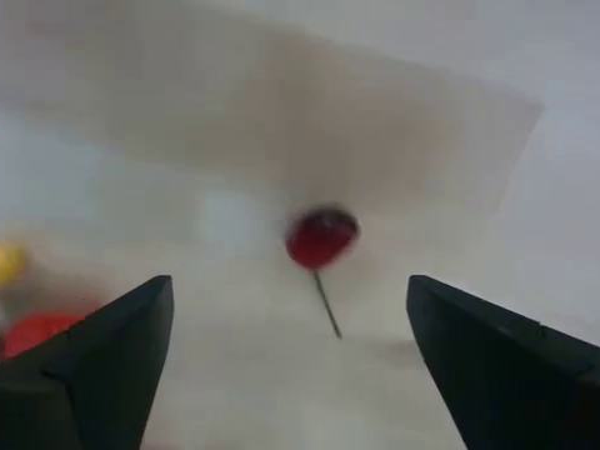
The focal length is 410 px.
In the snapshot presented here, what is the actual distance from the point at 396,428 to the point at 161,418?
0.314ft

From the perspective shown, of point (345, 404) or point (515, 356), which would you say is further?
point (345, 404)

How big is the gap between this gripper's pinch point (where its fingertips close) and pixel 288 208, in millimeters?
29

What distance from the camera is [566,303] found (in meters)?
0.15

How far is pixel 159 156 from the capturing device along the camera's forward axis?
116 mm

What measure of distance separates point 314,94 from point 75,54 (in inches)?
2.55

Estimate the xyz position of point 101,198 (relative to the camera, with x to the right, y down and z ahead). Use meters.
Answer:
(-0.060, -0.008, 0.119)

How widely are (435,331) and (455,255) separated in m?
0.05

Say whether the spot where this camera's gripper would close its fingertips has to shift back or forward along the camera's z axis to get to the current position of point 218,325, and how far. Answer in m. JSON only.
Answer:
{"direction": "forward", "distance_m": 0.032}

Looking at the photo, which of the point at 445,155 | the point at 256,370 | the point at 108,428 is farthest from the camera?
the point at 256,370

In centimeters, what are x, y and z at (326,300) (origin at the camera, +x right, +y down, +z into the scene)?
(0.9, 2.6, 14.2)

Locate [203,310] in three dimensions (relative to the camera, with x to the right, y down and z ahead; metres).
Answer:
(-0.034, 0.030, 0.139)

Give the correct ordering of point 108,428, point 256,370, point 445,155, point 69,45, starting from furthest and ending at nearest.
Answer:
point 256,370 > point 445,155 > point 69,45 > point 108,428

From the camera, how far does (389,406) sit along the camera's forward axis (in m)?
0.17

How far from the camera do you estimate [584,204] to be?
5.42 inches

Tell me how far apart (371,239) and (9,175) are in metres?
0.11

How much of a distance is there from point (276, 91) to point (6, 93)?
2.91 inches

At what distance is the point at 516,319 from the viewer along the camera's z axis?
85 millimetres

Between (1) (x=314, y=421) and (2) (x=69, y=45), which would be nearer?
(2) (x=69, y=45)

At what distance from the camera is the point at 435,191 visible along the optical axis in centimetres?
13.0

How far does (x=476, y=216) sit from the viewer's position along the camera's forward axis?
0.14 metres

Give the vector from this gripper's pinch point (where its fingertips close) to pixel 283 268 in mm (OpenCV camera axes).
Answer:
(-6, -4, 26)

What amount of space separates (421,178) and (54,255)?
4.65 inches

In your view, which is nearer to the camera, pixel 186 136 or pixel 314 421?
pixel 186 136

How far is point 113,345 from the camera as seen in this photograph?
2.57 inches

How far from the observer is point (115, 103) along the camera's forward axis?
108mm

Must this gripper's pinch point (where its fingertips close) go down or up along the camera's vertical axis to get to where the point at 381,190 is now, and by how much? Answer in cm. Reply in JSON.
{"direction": "up", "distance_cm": 2.9}
